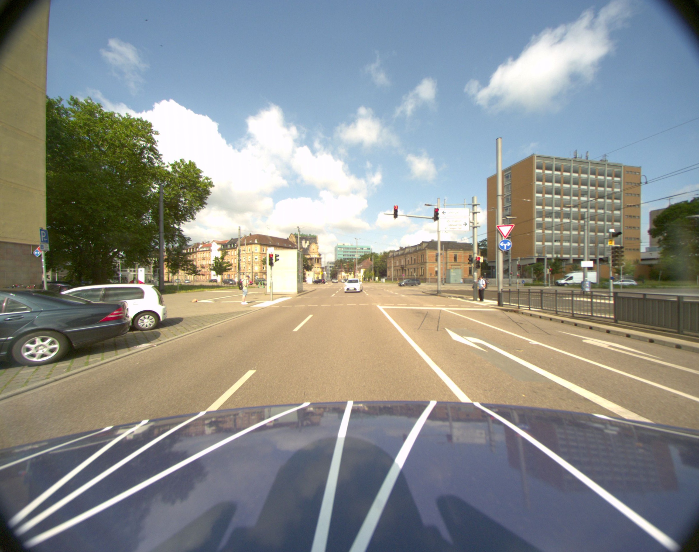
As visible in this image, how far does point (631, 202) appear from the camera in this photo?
7919cm

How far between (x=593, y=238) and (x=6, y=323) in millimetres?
108201

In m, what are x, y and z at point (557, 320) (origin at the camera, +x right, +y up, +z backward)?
(7.87, -1.58, -9.34)

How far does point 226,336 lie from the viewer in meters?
7.25

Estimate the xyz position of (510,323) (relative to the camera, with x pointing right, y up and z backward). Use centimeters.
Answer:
(597, -166, -918)

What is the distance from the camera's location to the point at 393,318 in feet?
31.9

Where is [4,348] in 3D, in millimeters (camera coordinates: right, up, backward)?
(-5783, -1163, -4096)

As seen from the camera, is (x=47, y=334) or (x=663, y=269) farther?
(x=663, y=269)

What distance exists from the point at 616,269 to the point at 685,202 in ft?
61.3

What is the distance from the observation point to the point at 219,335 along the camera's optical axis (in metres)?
7.46

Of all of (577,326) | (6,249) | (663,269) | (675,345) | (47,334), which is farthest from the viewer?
(663,269)

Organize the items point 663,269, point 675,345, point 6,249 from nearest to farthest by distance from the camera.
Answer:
point 675,345 < point 6,249 < point 663,269

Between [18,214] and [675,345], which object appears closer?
[675,345]

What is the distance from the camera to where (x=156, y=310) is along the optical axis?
808 cm

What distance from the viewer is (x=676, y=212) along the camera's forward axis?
56.6 m

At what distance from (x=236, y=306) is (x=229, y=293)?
36.8 ft

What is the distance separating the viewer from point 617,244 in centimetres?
7765

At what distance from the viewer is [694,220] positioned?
53.1 m

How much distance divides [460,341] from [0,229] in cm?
2028

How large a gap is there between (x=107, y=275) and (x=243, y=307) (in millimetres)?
40784

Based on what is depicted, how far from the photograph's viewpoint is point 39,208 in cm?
1292

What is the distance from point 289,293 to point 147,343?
52.3 feet

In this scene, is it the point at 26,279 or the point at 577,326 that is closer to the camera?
the point at 577,326
